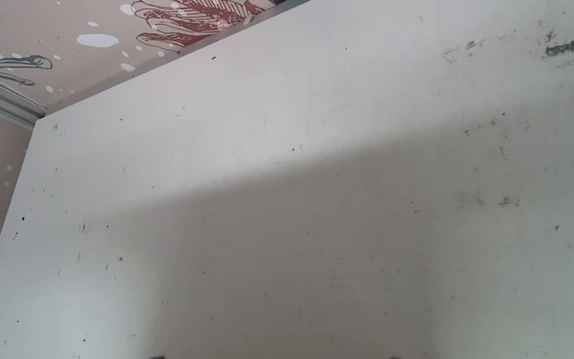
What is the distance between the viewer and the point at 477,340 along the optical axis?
0.777 feet

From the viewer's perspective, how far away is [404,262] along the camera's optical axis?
0.272m

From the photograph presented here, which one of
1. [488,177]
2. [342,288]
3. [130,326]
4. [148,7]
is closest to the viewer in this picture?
[488,177]

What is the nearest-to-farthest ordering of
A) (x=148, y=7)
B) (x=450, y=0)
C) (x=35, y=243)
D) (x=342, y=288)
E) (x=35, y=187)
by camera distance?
1. (x=342, y=288)
2. (x=450, y=0)
3. (x=148, y=7)
4. (x=35, y=243)
5. (x=35, y=187)

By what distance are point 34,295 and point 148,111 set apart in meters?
0.279

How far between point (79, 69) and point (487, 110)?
61.0 cm

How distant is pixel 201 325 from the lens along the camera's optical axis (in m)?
0.341

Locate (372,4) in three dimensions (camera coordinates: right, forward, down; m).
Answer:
(0.085, 0.363, -0.164)

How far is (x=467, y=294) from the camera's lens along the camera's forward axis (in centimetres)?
24.7

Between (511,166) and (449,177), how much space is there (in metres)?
0.040

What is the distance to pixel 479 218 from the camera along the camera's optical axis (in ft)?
0.847

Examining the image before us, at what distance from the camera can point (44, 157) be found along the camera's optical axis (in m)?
0.603

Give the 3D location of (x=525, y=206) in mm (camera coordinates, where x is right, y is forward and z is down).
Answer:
(158, 247, 16)

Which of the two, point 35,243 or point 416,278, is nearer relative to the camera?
point 416,278

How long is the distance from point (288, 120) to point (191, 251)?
0.160 meters

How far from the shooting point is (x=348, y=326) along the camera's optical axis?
10.91 inches

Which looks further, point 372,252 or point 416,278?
point 372,252

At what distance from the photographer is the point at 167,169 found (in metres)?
0.436

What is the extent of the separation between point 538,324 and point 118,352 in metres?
0.372

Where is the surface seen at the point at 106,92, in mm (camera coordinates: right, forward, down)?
(-288, 571, -130)

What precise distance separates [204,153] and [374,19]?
22.2 cm

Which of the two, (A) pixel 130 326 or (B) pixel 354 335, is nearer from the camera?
(B) pixel 354 335

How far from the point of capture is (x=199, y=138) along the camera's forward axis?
1.397 ft
